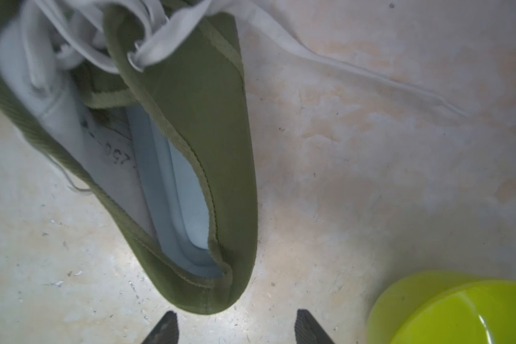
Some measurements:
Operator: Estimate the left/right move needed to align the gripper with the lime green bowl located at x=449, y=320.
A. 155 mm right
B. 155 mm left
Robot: A.
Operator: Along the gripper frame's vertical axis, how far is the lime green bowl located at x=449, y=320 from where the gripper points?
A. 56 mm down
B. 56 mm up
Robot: A.
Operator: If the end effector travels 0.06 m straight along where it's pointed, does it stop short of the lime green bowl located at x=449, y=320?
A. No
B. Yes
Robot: A.
